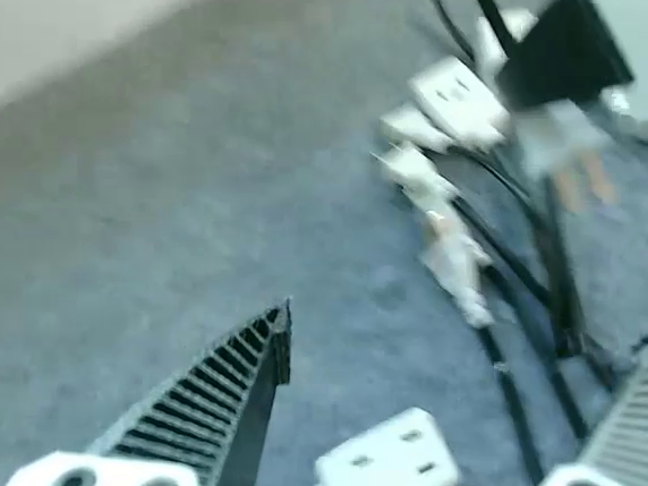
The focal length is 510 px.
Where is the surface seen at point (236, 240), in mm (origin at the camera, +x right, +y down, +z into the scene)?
(-58, -1, 338)

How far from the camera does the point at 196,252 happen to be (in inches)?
13.57

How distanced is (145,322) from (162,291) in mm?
22

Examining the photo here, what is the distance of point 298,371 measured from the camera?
271 mm

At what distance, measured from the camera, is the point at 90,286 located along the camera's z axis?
1.184 feet

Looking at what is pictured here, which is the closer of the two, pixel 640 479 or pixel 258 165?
pixel 640 479

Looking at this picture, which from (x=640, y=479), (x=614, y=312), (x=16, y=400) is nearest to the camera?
(x=640, y=479)

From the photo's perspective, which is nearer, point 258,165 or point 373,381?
point 373,381

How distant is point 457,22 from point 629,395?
1.147ft

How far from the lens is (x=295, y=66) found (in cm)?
42.1

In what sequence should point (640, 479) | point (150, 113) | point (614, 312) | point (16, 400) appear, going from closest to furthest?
point (640, 479), point (614, 312), point (16, 400), point (150, 113)

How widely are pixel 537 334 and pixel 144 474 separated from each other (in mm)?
207

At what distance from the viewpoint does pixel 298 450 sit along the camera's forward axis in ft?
0.810

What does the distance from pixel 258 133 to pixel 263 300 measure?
148mm

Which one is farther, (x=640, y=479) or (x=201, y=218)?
(x=201, y=218)

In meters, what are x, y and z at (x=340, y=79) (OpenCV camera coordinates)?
(0.013, -0.125, 0.393)

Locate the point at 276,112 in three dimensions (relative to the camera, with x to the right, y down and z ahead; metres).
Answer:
(-0.037, -0.101, 0.397)

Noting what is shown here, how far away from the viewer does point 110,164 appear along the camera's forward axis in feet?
1.424

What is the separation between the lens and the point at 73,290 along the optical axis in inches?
14.33

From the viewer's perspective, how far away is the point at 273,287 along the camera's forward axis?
1.009ft

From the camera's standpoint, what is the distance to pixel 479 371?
240 mm

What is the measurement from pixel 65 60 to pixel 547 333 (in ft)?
1.506

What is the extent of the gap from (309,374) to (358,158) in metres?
0.150
